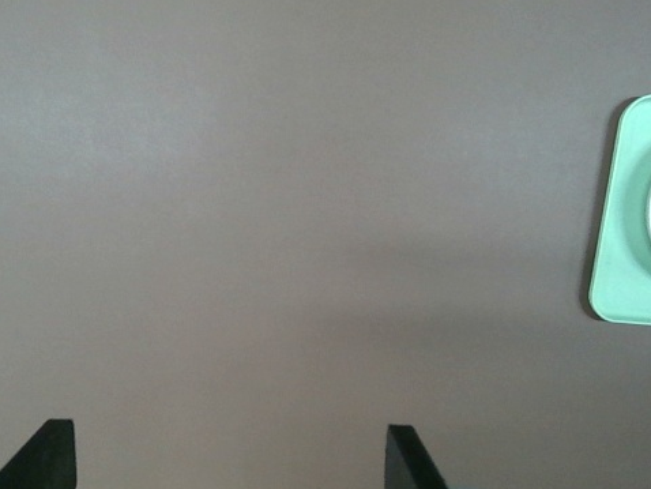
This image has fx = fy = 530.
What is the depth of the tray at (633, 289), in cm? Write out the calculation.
Real size ~ 26.7 cm
Edge pixels: (642, 97), (642, 323)
Apparent size = 323 - 97 = 226 px
Depth = focal length * real size / apparent size = 530 * 26.7 / 226 = 62.6 cm
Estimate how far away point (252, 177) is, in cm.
61.2
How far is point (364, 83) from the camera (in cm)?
59.9
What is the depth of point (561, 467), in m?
0.661
